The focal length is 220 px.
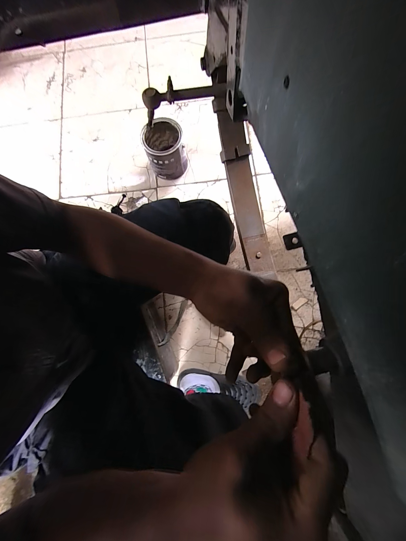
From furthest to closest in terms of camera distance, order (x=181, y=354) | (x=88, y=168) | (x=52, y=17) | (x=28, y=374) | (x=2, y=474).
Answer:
(x=88, y=168)
(x=181, y=354)
(x=52, y=17)
(x=2, y=474)
(x=28, y=374)

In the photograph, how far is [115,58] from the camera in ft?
3.231

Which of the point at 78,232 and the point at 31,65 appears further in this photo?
the point at 31,65

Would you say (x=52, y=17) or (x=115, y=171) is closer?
(x=52, y=17)

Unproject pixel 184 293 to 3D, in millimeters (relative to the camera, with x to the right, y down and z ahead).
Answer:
(-22, 27, 264)

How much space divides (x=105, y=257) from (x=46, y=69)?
1.232 m

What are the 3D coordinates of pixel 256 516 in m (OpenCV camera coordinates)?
(0.031, 0.143, 0.129)

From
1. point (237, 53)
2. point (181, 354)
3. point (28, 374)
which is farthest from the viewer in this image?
point (181, 354)

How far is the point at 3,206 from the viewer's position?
256 millimetres

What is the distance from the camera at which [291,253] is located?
2.701 ft

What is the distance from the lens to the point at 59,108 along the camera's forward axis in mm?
958

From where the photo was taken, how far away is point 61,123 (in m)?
0.959

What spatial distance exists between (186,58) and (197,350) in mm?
1282

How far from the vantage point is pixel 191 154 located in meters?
0.910

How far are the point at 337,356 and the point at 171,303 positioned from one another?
66.5cm

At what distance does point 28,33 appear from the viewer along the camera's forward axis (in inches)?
16.79

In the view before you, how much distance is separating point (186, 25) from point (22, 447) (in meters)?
1.432

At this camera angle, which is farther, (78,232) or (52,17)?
(52,17)

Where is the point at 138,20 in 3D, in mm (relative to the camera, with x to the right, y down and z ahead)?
(-115, -443, 394)

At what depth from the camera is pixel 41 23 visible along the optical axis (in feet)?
1.377

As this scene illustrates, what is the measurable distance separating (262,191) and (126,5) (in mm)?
655

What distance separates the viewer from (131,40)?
0.975 meters

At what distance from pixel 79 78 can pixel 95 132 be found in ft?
0.873
